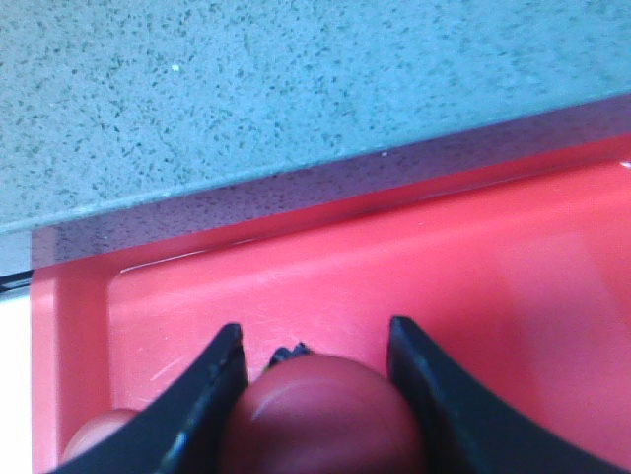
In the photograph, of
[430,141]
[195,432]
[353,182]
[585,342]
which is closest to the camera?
[195,432]

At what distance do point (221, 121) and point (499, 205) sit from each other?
0.500 ft

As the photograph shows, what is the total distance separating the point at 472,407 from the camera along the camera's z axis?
0.08 m

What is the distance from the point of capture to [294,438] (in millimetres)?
83

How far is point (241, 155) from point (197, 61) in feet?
0.15

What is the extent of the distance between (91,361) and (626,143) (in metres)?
0.27

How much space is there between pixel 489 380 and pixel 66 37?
0.24m

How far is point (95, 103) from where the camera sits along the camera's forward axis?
18.8 cm

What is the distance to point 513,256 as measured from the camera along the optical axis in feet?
0.80

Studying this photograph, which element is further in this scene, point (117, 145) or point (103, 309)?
point (103, 309)

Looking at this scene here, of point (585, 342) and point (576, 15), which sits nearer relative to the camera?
point (576, 15)

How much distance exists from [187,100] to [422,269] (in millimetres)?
139

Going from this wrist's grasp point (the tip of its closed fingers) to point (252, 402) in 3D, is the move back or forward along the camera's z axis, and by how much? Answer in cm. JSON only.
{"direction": "back", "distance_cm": 2.8}

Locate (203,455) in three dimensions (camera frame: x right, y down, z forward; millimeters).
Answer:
(-16, 34, 73)

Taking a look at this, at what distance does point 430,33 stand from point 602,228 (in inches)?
5.42

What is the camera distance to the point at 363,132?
173mm

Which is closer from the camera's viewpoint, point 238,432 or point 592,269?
point 238,432

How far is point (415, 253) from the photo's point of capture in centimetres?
25.0

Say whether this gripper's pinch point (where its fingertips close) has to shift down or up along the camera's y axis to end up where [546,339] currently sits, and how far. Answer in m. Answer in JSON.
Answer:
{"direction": "down", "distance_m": 0.021}

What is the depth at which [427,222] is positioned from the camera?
0.834 ft

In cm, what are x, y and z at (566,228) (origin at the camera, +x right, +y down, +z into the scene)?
(12.8, 0.2, 24.6)

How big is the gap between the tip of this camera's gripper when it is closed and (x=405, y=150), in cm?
8.9

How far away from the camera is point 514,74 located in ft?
0.58

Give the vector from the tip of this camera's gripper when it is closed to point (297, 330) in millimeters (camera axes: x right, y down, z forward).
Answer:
(-11, 20, 127)

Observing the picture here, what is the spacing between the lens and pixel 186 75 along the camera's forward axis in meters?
0.19

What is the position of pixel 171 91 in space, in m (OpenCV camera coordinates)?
(-0.054, -0.051, 0.187)

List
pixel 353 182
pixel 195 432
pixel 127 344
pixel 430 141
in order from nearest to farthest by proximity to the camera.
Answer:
pixel 195 432 → pixel 430 141 → pixel 353 182 → pixel 127 344
